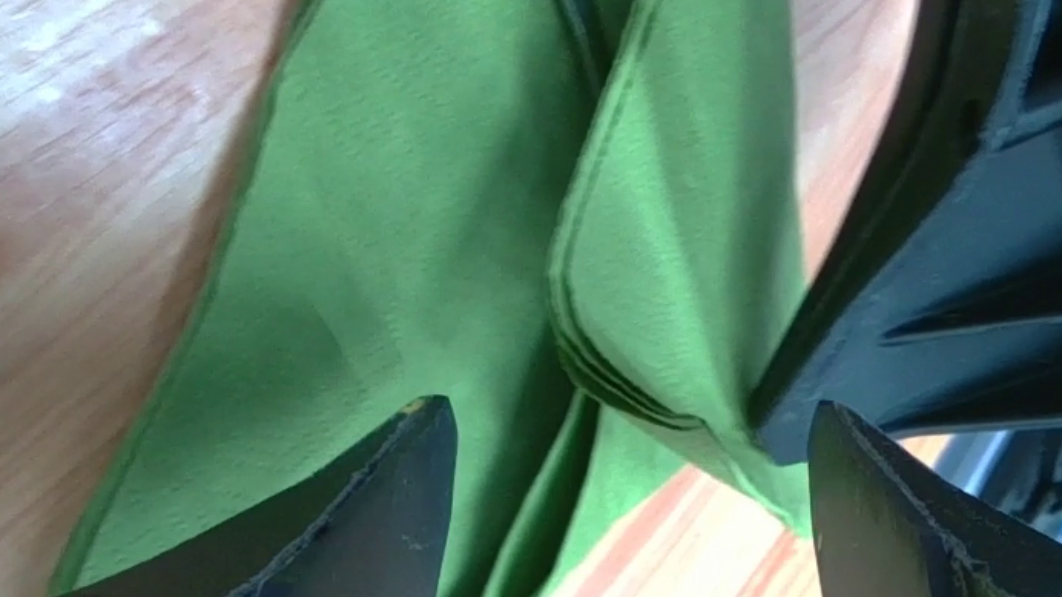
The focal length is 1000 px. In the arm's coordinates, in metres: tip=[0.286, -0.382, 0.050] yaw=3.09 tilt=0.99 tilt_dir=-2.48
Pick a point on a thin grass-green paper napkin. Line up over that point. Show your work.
Thin grass-green paper napkin: pixel (508, 241)
Where the gripper would land: (464, 364)
Error right in the picture ≈ 0.010 m
Error up in the picture ≈ 0.021 m
Picture right, in the arm's axes = (cos(yaw), sin(yaw)) = (cos(3.09), sin(3.09)) = (-0.999, 0.052)
Picture up, in the arm's axes = (-sin(yaw), cos(yaw)) = (-0.052, -0.999)
Move = error right * picture right + error up * picture up = 0.010 * (-0.999, 0.052) + 0.021 * (-0.052, -0.999) = (-0.011, -0.020) m
Goal = tip + move = (0.286, -0.382) + (-0.011, -0.020) = (0.275, -0.402) m
Length of the move = sqrt((-0.011)^2 + (-0.020)^2) = 0.023 m
Lined up before the move (within 0.02 m)? 0.023 >= 0.02, so no
